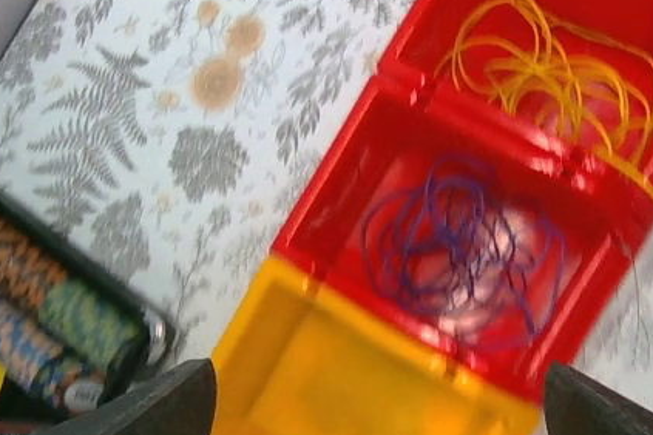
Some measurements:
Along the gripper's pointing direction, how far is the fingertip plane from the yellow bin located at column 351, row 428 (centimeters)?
11.2
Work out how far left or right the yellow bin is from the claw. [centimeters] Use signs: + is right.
-2.2
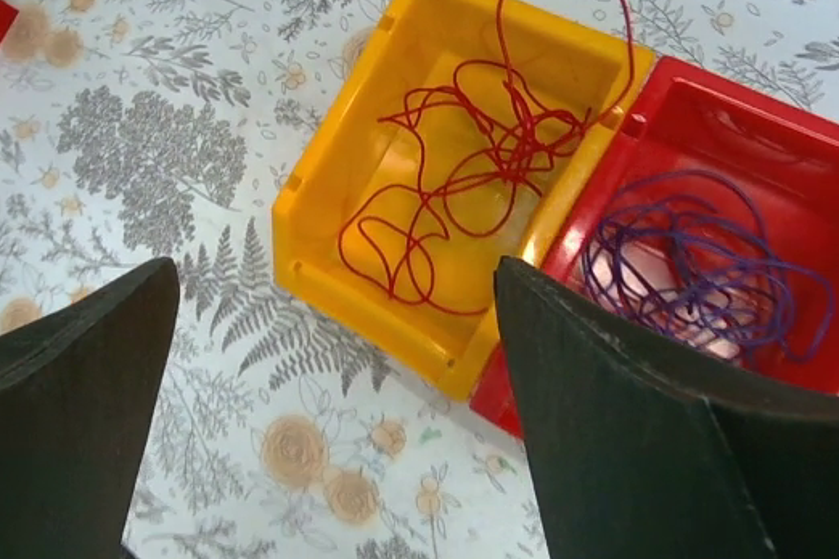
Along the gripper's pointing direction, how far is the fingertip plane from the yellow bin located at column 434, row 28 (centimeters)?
20.2
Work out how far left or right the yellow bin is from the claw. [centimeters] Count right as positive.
+5.0
